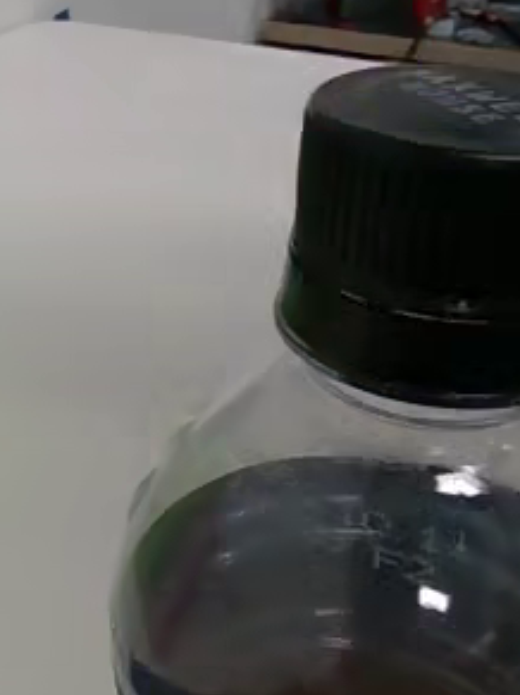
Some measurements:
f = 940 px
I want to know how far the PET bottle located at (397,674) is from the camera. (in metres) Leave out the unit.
0.088

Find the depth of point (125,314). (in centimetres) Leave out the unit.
43.6

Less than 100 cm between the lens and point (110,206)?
Yes

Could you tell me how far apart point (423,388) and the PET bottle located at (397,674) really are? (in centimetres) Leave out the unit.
2.8

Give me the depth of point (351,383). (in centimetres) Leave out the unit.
8.8

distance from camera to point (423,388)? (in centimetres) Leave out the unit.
8.5

